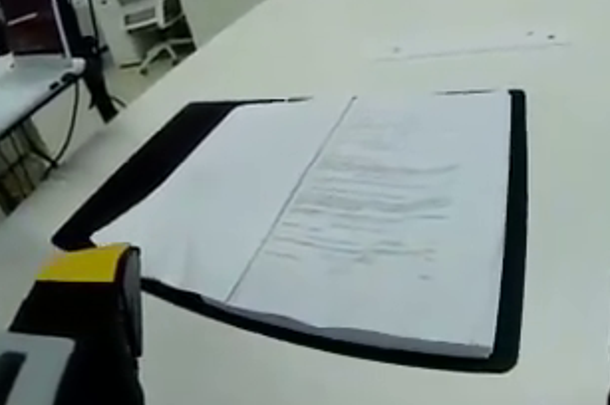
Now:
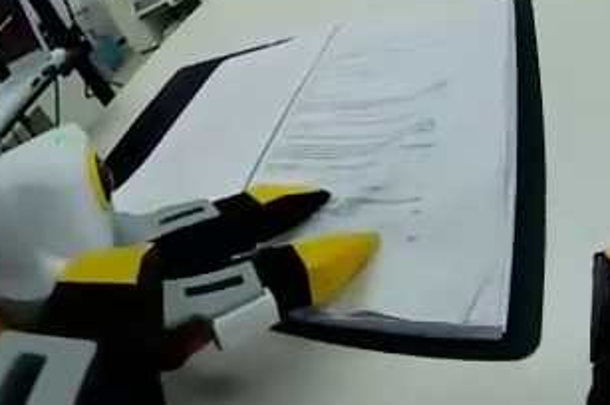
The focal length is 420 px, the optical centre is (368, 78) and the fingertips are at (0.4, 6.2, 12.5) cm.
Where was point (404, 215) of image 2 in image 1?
[418, 261]
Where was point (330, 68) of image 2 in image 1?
[349, 134]
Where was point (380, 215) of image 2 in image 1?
[396, 262]
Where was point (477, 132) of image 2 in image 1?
[478, 207]
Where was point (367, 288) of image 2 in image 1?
[382, 315]
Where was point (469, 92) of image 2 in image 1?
[474, 176]
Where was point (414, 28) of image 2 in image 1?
[426, 113]
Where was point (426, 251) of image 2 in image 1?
[434, 291]
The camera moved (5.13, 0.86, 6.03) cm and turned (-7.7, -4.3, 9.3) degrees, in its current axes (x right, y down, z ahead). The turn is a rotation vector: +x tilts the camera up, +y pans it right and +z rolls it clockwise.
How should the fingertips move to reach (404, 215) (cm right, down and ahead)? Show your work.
Same point in image 1: (418, 261)
Lens distortion: too large to triangulate
Depth ~ 21.3 cm
Right of the camera ~ 1.9 cm
Down from the camera ~ 7.2 cm
From the fingertips = (right, down, depth) - fingertips = (1.9, 7.2, 21.3) - (0.4, 6.2, 12.5) = (1.5, 1.0, 8.8) cm
Would the fingertips close on that exact spot? no
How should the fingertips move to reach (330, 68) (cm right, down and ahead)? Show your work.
Same point in image 1: (349, 134)
Lens distortion: small
Without the rotation = (349, 134) rotated by (7.7, 4.3, -9.3) degrees = (385, 77)
Parallax in x = 385 - 330 = 55 px
Pixels from centre = 385 - 368 = 17 px
Depth = (focal length * move right - pixels from centre * move ahead) / parallax = (420 * 5.13 - 17 * 6.03) / 55 = (2154.6 - 102.51) / 55 = 2052.09 / 55 = 37.3 cm
Right of the camera = (x - centre x) * depth / focal length = (330 - 368) * 37.3 / 420 = -3.4 cm
Down from the camera = (y - centre y) * depth / focal length = (68 - 78) * 37.3 / 420 = -0.9 cm
From the fingertips = (right, down, depth) - fingertips = (-3.4, -0.9, 37.3) - (0.4, 6.2, 12.5) = (-3.8, -7.1, 24.8) cm
Would the fingertips close on that exact spot? no
